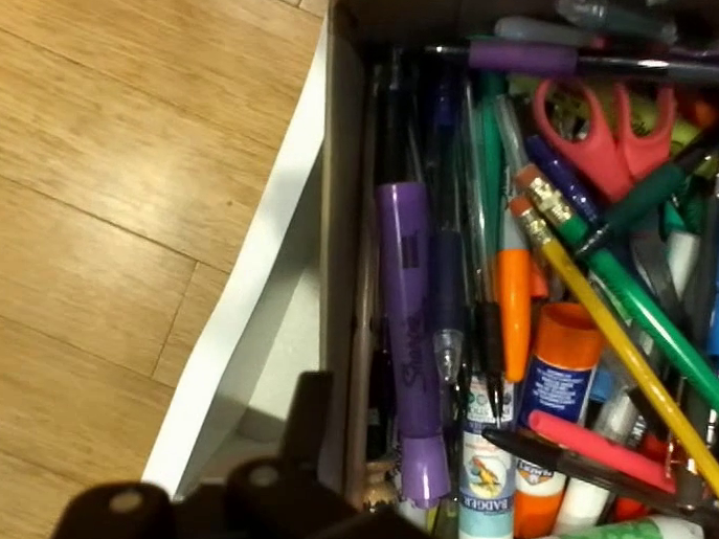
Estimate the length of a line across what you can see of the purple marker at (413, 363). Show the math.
Physical span ≈ 12.1 cm
Opposite edges: (399, 181), (425, 512)
Span in the image = √((425 − 399)² + (512 − 181)²) = 332 px
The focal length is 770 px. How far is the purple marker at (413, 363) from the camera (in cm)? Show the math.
Distance = focal length × physical span ÷ span in the image = 770 × 12.1 ÷ 332 = 28.1 cm
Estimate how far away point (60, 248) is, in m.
0.795
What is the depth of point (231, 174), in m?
0.783
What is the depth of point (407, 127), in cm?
28.9
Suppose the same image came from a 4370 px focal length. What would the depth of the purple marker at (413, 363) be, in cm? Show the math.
Distance = focal length × physical span ÷ span in the image = 4370 × 12.1 ÷ 332 = 159.3 cm
